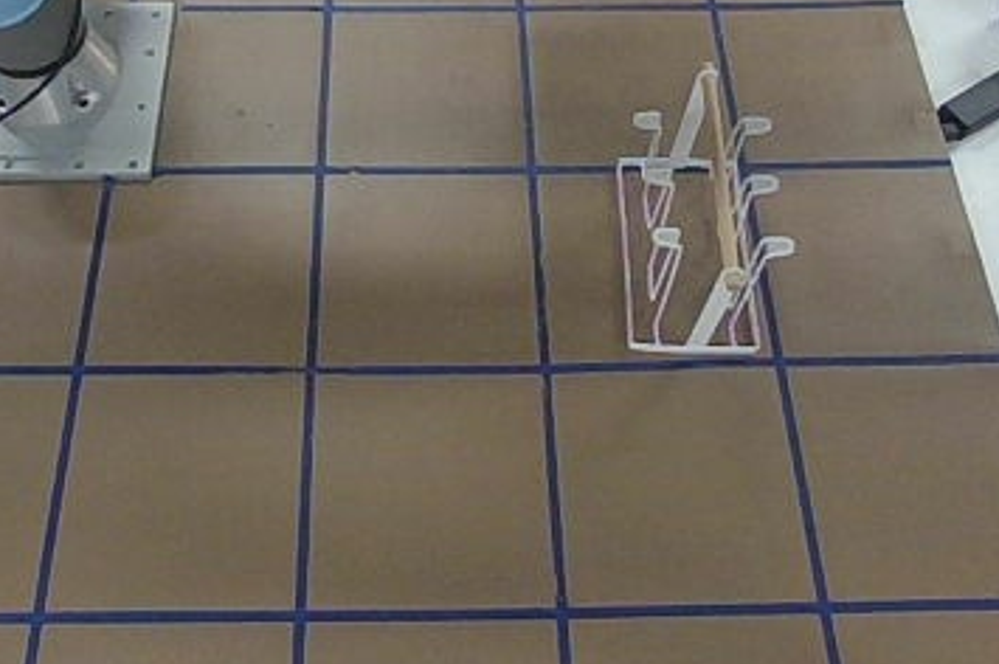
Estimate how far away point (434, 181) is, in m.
1.18
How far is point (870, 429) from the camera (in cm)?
102.7
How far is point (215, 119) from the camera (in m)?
1.22
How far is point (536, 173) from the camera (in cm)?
118.1
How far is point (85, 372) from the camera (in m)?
1.07
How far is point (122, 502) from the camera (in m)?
1.00
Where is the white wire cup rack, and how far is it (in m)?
(690, 268), 1.117 m
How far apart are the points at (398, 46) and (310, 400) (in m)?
0.46
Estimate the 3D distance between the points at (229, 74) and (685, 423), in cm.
66.1
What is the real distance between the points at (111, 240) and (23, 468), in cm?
25.9
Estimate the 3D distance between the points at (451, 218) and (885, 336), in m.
0.47
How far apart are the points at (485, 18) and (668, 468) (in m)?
0.59
